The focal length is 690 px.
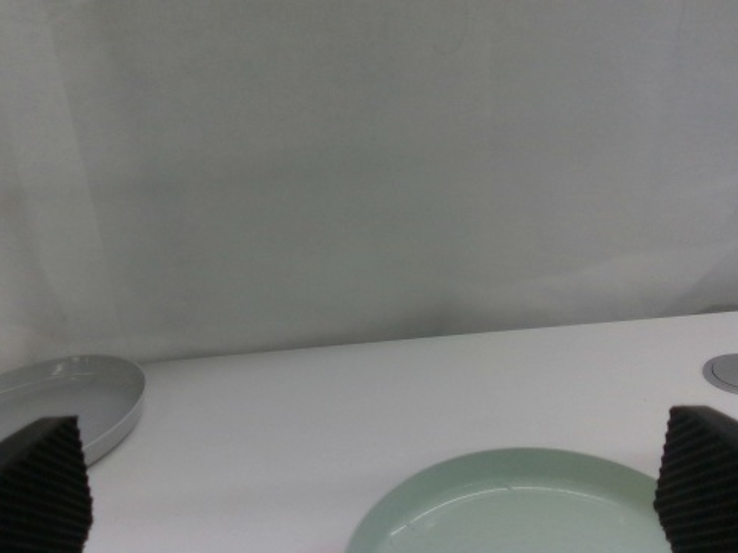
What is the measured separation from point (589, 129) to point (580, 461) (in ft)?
0.966

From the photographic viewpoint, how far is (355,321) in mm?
639

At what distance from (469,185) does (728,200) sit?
8.84 inches

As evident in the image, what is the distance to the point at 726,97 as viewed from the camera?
0.583 metres

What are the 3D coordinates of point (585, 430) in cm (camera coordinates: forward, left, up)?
(46.3, -14.1, -10.1)

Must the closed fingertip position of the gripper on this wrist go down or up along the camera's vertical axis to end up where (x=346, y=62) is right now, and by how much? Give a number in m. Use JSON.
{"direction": "up", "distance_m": 0.203}

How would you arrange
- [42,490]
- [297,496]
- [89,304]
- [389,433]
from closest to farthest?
[42,490] → [297,496] → [389,433] → [89,304]

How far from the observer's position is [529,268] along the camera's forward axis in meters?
0.627

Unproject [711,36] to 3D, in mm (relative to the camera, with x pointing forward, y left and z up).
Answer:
(563, -270, 190)

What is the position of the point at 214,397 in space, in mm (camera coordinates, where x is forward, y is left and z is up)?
(564, 127, -99)

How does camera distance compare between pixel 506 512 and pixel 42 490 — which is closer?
pixel 42 490

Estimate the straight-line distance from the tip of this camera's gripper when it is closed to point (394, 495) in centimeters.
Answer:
29.7

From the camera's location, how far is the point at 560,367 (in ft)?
1.800

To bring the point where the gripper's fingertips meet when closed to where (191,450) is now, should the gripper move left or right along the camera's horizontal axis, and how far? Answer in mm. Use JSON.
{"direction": "left", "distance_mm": 130}

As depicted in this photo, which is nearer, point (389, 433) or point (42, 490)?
point (42, 490)

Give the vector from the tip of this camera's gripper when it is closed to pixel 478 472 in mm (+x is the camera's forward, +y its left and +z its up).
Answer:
(298, -63, -84)

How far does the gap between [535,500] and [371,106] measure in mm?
328

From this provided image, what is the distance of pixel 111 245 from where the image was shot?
1.975ft

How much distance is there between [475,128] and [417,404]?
232 millimetres

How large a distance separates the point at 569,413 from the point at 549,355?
9.0 centimetres

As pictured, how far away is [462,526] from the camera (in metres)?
0.386

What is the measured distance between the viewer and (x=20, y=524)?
97 millimetres

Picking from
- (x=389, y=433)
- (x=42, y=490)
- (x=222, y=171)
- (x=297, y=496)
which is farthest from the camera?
(x=222, y=171)

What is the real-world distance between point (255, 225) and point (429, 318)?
0.591ft

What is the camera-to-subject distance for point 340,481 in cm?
44.1

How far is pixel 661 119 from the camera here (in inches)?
23.03

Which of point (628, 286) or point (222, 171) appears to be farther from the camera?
point (628, 286)
